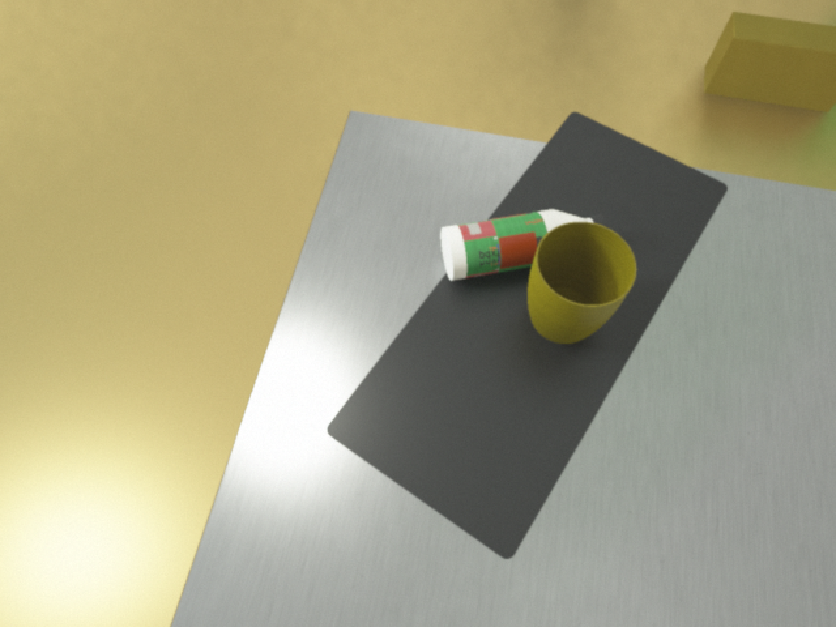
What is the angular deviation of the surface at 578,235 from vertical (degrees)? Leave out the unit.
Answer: 1
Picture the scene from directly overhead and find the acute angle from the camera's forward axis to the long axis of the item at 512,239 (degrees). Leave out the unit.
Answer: 77
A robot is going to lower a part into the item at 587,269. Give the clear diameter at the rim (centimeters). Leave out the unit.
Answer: 9.2
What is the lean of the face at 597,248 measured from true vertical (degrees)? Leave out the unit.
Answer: 2
